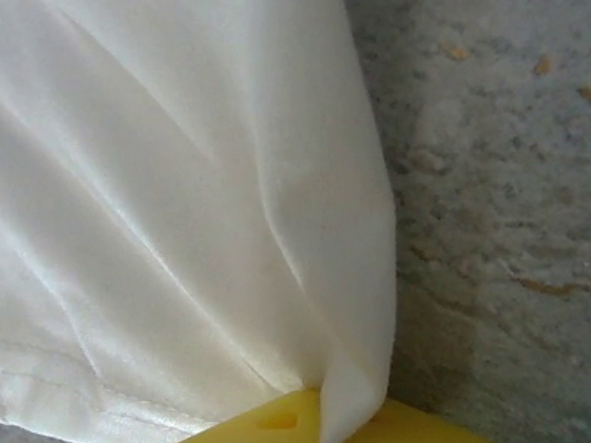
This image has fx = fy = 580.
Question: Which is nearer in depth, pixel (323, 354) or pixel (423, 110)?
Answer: pixel (423, 110)

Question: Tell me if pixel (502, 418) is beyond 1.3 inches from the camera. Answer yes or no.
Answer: yes

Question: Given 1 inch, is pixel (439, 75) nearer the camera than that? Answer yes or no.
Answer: no

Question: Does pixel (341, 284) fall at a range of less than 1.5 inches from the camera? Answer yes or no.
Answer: no

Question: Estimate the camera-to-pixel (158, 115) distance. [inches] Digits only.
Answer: 3.5

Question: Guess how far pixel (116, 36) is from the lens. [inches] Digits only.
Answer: 3.4

